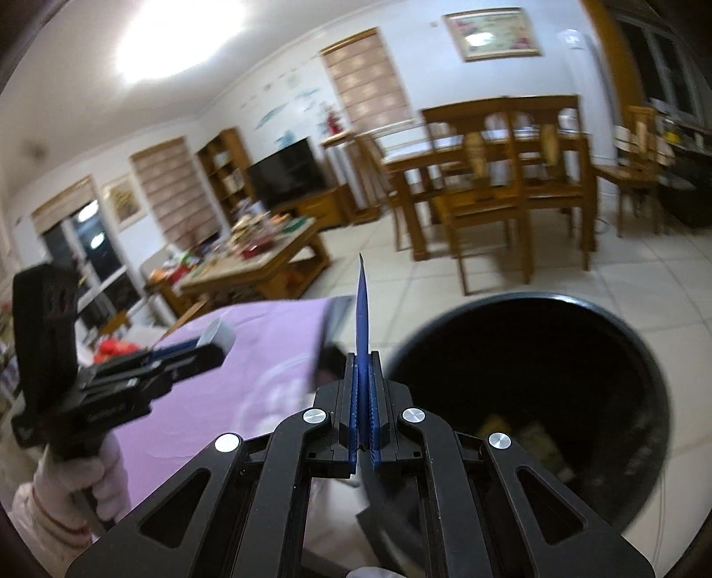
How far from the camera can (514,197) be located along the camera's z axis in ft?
3.801

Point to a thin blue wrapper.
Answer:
[363, 311]

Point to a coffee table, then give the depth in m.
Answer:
[254,267], 1.804 m

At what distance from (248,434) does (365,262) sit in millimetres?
2144

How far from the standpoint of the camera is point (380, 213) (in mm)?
3354

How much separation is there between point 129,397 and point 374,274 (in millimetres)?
2008

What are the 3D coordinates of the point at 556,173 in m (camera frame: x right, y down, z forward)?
(1.065, -0.674, 1.082)

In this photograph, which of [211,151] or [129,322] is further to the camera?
[211,151]

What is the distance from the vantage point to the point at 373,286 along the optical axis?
6.457 ft

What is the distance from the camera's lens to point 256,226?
229.4 cm

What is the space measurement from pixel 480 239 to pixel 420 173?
2.743ft

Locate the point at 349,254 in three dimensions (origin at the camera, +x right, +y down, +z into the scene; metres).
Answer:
(-0.079, -0.428, 2.605)

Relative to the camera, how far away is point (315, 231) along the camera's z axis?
2380mm

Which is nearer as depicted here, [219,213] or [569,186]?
[569,186]

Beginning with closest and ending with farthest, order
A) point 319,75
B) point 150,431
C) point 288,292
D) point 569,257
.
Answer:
point 150,431, point 569,257, point 288,292, point 319,75

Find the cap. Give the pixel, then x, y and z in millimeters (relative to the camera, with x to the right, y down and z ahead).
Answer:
(218,334), at (-114, 29, 206)

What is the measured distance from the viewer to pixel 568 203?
3.678ft

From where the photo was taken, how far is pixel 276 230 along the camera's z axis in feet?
7.136

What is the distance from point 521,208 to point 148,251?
4.221m

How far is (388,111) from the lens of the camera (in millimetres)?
2792
